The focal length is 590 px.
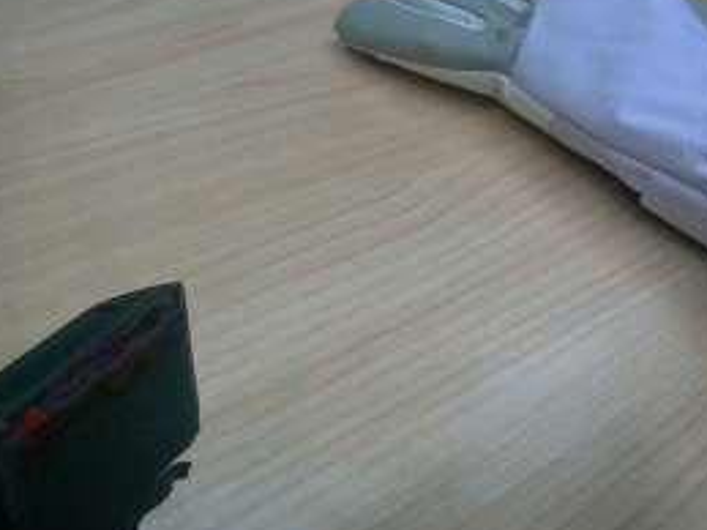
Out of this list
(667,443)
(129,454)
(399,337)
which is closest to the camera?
(129,454)

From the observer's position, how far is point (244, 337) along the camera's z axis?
154 mm

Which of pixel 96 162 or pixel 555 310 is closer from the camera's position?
pixel 555 310

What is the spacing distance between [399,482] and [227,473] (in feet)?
0.120

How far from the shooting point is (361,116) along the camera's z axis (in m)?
0.226

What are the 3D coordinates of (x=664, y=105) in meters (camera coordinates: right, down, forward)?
(0.090, -0.046, 0.163)

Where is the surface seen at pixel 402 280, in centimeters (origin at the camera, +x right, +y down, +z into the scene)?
(1.4, 0.4, 16.2)

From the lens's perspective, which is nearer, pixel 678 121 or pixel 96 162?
pixel 678 121

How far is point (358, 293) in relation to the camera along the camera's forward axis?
0.161 metres

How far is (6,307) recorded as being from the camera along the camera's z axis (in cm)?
17.2

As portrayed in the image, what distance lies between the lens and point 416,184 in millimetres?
193

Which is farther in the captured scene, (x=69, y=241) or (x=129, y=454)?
(x=69, y=241)

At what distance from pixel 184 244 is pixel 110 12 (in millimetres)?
195

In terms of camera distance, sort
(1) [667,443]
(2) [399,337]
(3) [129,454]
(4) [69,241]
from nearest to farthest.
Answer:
(3) [129,454]
(1) [667,443]
(2) [399,337]
(4) [69,241]

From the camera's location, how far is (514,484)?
117 millimetres

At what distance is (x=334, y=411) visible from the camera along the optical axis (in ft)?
0.443

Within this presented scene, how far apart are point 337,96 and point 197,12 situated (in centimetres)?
11.5

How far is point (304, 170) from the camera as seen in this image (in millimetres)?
204

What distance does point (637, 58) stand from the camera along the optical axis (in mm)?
176

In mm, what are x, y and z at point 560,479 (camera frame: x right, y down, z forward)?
(43, 45, 117)

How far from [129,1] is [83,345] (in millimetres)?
302

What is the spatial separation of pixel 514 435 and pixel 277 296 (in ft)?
0.239

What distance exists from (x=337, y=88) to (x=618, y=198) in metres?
0.120
